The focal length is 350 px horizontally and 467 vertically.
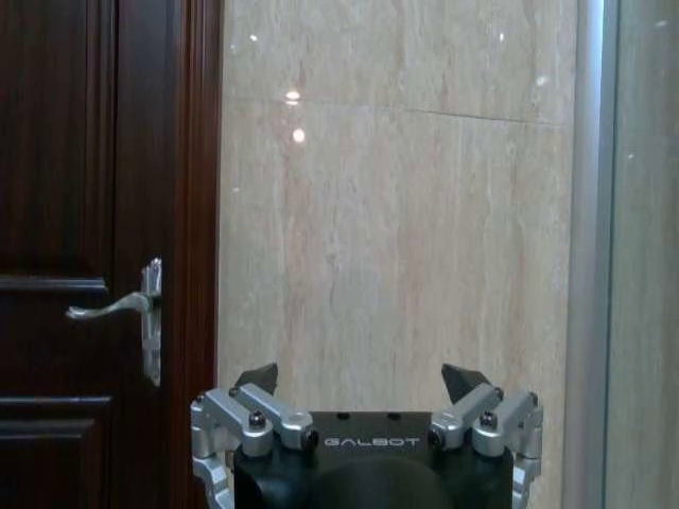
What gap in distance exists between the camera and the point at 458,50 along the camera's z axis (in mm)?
498

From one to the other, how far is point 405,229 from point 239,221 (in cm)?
23.2

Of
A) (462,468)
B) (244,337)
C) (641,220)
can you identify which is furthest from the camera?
(641,220)

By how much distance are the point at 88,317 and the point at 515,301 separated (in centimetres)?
62.8

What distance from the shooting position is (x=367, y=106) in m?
0.48

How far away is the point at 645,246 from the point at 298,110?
550 millimetres

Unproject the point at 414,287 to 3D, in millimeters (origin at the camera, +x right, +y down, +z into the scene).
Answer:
(101, 34, 492)

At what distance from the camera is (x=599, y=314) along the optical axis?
0.49m

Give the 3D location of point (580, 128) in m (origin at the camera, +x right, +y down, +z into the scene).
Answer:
(0.354, -0.142, 0.511)

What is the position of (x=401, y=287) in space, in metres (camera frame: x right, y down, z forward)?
(0.083, 0.034, 0.490)

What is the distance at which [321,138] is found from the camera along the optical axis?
477 millimetres

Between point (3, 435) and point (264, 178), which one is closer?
point (264, 178)

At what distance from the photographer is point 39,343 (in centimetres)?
53.5

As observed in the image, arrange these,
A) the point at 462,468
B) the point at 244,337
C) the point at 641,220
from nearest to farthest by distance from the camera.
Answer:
the point at 462,468, the point at 244,337, the point at 641,220

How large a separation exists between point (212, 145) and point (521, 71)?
449mm

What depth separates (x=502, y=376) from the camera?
0.51 metres

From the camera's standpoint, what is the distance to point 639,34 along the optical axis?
0.50m

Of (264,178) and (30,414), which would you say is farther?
(30,414)

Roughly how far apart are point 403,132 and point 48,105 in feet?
1.80

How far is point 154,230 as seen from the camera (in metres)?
0.55

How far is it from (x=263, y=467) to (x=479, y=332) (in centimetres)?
44.8

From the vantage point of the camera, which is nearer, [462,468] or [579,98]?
[462,468]

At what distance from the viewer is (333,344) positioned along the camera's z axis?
48.1 centimetres
